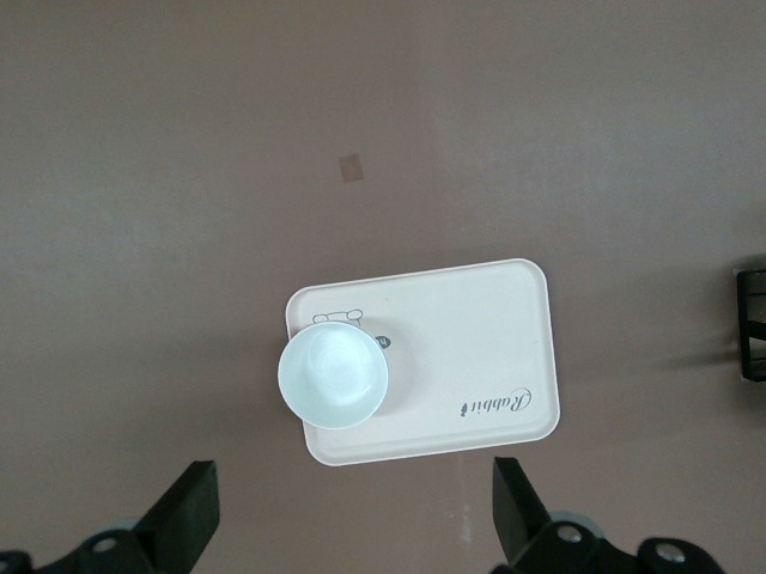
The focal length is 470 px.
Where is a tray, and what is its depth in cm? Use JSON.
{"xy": [463, 335], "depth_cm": 54.7}
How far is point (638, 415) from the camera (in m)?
0.555
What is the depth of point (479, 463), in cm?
56.4
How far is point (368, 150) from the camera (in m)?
0.530
